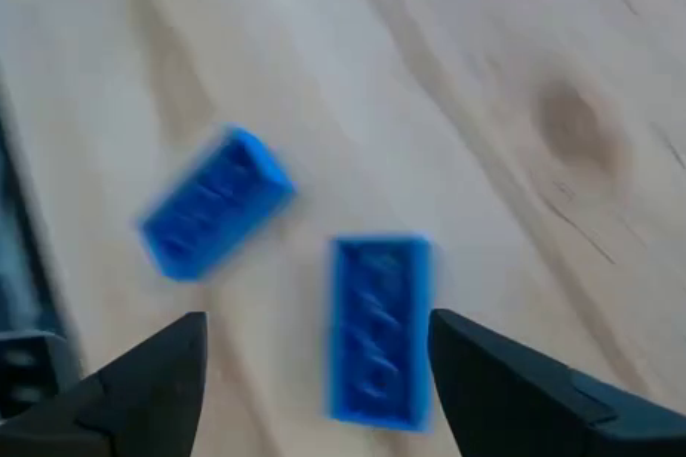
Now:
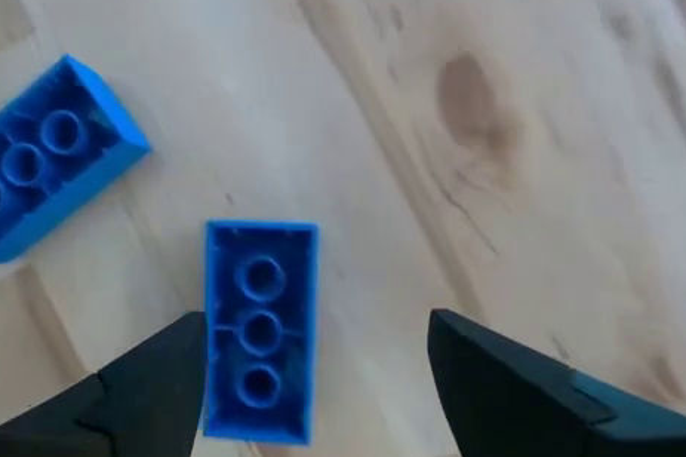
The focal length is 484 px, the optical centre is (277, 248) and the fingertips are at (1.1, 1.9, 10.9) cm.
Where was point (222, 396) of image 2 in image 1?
[347, 387]
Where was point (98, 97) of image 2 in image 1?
[255, 154]
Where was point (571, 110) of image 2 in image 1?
[683, 123]
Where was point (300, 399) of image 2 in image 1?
[408, 390]
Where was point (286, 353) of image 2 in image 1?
[401, 348]
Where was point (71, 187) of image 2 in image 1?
[236, 220]
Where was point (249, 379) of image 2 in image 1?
[370, 371]
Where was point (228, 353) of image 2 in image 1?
[352, 350]
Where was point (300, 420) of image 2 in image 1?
[408, 408]
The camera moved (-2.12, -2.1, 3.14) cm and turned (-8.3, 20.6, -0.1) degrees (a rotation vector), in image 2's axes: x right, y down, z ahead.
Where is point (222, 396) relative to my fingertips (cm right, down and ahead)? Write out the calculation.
In image 1: (347, 387)
Lens distortion: small
With the camera's turn undone = (347, 387) rotated by (8.3, -20.6, 0.1) degrees = (171, 314)
Shift in y = 314 - 396 = -82 px
Pixels from centre = 314 - 248 = 66 px
Depth = (focal length * move down - pixels from centre * move ahead) / shift = (484 * (-2.1) - 66 * 3.14) / (-82) = (-1016.4 - 207.24) / (-82) = -1223.64 / (-82) = 14.9 cm
Right of the camera = (x - centre x) * depth / focal length = (222 - 277) * 14.9 / 484 = -1.7 cm
Down from the camera = (y - centre y) * depth / focal length = (396 - 248) * 14.9 / 484 = 4.6 cm
Offset = (right, down, depth) - fingertips = (-1.7, 4.6, 14.9) - (1.1, 1.9, 10.9) = (-2.8, 2.7, 4.0) cm
Between the fingers? no
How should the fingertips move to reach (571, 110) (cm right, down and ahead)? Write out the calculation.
In image 1: (683, 123)
Lens distortion: small
With the camera's turn undone = (683, 123) rotated by (8.3, -20.6, 0.1) degrees = (458, 77)
Shift in x = 458 - 571 = -113 px
Pixels from centre = 458 - 277 = 181 px
Depth = (focal length * move right - pixels from centre * move ahead) / shift = (484 * (-2.12) - 181 * 3.14) / (-113) = (-1026.08 - 568.34) / (-113) = -1594.42 / (-113) = 14.1 cm
Right of the camera = (x - centre x) * depth / focal length = (571 - 277) * 14.1 / 484 = 8.6 cm
Down from the camera = (y - centre y) * depth / focal length = (110 - 248) * 14.1 / 484 = -4.0 cm
Offset = (right, down, depth) - fingertips = (8.6, -4.0, 14.1) - (1.1, 1.9, 10.9) = (7.5, -5.9, 3.2) cm
Between the fingers? no
